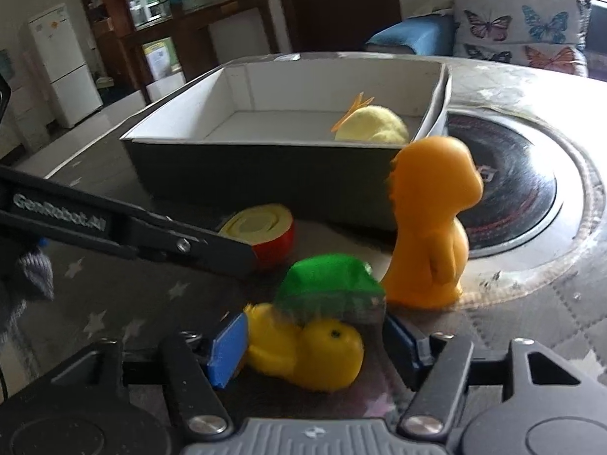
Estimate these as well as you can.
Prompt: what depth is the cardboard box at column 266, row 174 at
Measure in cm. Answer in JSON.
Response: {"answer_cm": 26.8}

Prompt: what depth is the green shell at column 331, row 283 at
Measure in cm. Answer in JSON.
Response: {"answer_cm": 16.2}

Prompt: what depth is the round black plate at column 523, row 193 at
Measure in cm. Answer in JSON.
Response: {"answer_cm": 26.9}

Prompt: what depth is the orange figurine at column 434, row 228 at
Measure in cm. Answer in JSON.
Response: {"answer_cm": 17.1}

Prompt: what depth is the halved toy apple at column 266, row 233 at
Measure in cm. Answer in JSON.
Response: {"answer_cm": 23.5}

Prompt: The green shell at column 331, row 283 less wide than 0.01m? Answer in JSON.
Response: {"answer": false}

